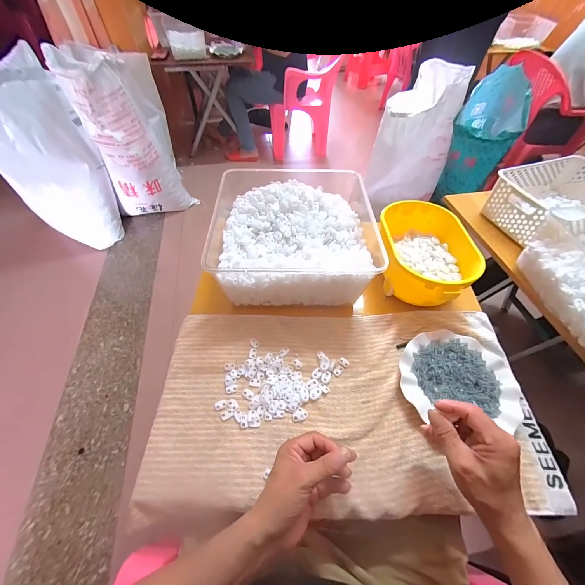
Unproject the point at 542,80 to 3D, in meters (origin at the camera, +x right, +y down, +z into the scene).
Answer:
(1.181, -0.999, 1.246)

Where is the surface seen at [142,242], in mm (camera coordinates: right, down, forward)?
(-785, -260, 1385)

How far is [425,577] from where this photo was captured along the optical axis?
13.54 inches

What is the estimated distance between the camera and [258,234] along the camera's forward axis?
0.541 metres

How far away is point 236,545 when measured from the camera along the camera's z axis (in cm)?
27.7

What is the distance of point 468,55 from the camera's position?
155.5 cm

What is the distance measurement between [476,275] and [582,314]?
21.3 centimetres

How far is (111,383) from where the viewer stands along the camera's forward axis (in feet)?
3.043

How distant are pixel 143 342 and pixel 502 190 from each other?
125.2 centimetres

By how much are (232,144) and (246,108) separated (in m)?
0.340

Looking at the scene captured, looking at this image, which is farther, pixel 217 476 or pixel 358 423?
pixel 358 423

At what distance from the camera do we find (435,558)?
359 mm

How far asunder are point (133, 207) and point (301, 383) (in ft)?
4.798

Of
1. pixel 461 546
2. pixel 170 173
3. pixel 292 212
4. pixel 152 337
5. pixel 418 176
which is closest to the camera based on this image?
pixel 461 546

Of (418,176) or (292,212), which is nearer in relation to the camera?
(292,212)

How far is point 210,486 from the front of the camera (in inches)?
14.44

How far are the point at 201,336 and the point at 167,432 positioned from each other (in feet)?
0.521

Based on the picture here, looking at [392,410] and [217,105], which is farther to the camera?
[217,105]

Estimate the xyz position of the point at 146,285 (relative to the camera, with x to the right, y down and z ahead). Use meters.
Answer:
(-0.656, -0.032, 1.190)

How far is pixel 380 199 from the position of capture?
141.1cm

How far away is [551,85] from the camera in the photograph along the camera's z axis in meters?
1.230

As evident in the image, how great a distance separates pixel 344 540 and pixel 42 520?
32.58 inches

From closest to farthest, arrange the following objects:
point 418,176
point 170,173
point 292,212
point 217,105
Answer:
point 292,212 < point 418,176 < point 170,173 < point 217,105
